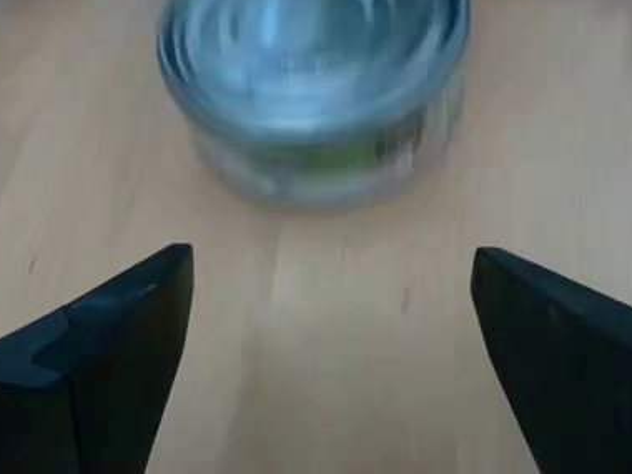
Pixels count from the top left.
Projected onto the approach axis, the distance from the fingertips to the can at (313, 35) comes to 5.0 cm.
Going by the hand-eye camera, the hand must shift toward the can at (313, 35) up.
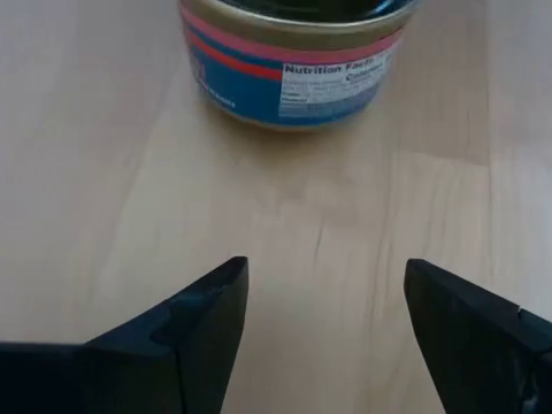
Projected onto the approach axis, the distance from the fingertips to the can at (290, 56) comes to 2.5 cm.
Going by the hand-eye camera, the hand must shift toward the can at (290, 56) up.
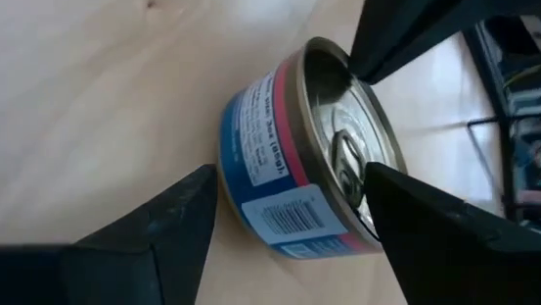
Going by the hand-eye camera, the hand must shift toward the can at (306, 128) up.
